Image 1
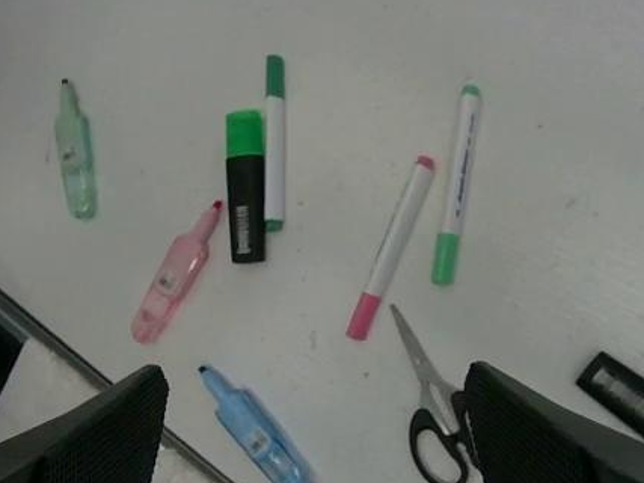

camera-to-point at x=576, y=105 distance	35.6 cm
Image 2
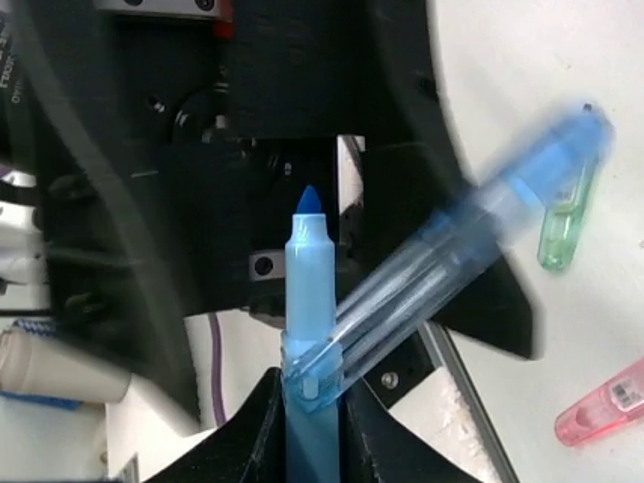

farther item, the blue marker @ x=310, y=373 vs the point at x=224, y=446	The blue marker @ x=310, y=373
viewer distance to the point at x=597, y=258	37.9 cm
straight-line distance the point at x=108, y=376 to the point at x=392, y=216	79.9 cm
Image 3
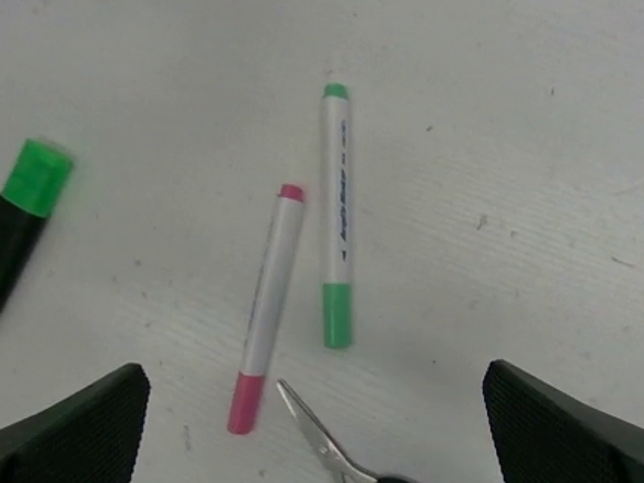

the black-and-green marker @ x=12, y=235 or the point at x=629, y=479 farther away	The black-and-green marker @ x=12, y=235
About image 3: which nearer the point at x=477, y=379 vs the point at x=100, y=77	The point at x=477, y=379
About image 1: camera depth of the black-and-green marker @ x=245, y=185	40.8 cm
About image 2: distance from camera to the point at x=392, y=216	17.6 cm
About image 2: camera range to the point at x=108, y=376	86.8 cm
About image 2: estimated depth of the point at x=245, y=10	16.9 cm
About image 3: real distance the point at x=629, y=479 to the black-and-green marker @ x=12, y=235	30.1 cm
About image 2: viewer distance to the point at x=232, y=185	17.8 cm
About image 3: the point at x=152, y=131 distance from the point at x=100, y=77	4.1 cm
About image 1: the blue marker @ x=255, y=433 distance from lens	38.0 cm
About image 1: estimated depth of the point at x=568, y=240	34.6 cm
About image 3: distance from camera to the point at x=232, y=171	29.7 cm
